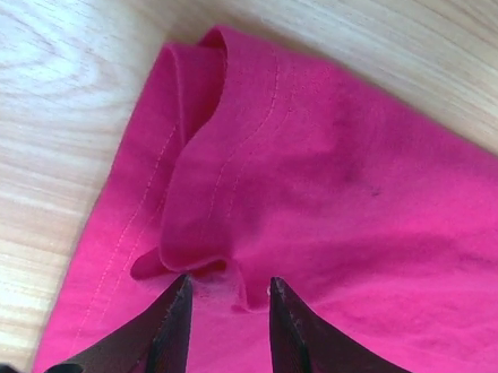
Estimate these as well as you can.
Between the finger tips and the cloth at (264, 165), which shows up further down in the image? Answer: the finger tips
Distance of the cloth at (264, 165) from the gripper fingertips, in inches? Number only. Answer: 1.7
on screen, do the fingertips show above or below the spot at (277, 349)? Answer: above
